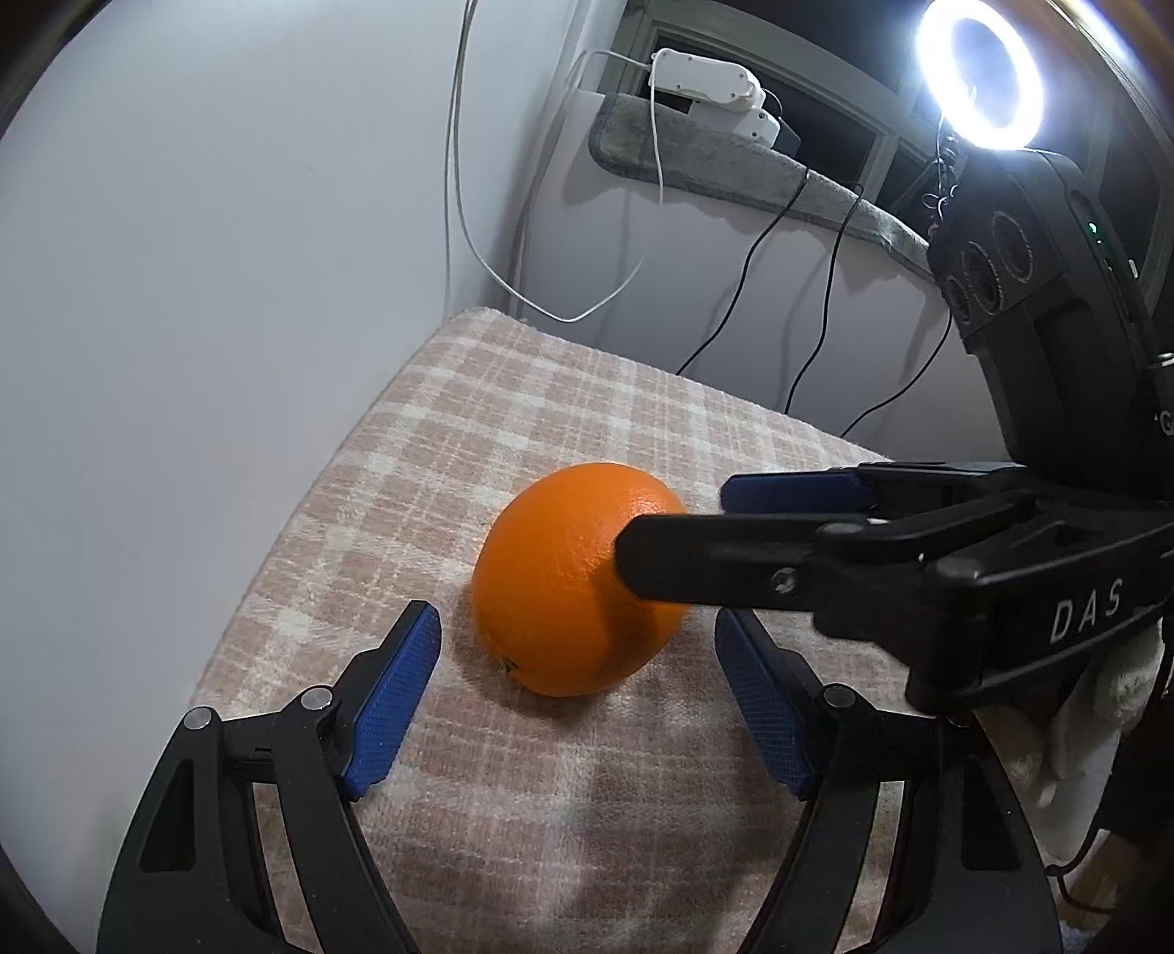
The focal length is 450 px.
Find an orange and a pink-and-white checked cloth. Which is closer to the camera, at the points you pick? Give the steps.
Orange: pixel (573, 579), depth ≈ 10.4 cm
Pink-and-white checked cloth: pixel (587, 410), depth ≈ 24.3 cm
Compare the depths: 10.4 < 24.3
Closer: orange
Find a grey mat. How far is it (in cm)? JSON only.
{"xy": [734, 169], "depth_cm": 32.8}
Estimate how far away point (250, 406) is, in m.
0.11
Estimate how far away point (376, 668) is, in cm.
8.3
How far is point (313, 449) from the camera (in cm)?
15.5
